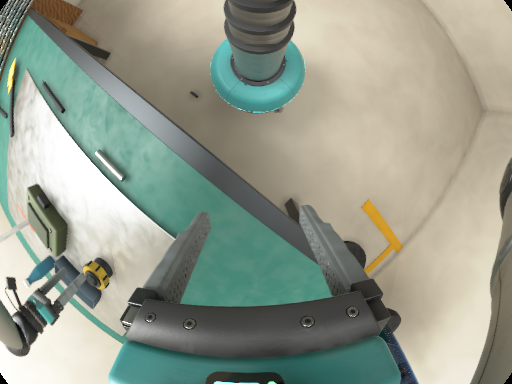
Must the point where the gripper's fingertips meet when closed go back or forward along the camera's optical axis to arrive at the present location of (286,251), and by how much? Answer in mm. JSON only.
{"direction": "forward", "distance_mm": 198}

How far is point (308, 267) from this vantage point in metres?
0.379

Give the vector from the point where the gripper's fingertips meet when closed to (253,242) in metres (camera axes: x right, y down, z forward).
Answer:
(-0.003, 0.075, 0.191)

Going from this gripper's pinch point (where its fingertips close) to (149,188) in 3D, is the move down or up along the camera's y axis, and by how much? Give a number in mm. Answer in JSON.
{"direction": "up", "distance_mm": 29}

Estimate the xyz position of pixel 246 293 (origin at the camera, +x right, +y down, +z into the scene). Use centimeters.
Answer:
(-2.2, 24.0, 40.3)

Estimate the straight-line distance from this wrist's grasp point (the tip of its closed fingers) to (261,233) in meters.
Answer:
0.193

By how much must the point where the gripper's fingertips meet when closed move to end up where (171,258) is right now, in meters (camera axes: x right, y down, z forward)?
(-0.048, 0.016, -0.069)

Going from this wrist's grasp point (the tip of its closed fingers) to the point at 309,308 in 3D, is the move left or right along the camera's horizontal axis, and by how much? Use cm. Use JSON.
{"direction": "right", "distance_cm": 1.9}

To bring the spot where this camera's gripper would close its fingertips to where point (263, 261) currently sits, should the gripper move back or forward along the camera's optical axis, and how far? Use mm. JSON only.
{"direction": "forward", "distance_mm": 206}

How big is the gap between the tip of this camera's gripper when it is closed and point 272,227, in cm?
18.7

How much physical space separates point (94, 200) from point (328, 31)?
1379 millimetres

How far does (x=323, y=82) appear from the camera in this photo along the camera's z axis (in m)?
0.914

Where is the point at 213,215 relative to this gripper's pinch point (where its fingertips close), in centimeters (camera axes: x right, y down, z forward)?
(-7.7, 2.1, 17.4)

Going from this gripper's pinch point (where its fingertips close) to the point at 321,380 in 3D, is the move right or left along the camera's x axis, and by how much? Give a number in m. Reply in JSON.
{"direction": "right", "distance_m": 0.017}

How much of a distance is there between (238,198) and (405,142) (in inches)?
52.15

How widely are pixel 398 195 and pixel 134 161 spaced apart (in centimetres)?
152.7

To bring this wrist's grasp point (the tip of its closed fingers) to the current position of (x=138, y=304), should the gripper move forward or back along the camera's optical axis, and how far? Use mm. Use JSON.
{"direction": "back", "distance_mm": 106}

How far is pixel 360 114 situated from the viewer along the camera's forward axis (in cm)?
96.5

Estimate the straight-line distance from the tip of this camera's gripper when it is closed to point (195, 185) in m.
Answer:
0.192

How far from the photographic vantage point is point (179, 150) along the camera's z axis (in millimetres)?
302
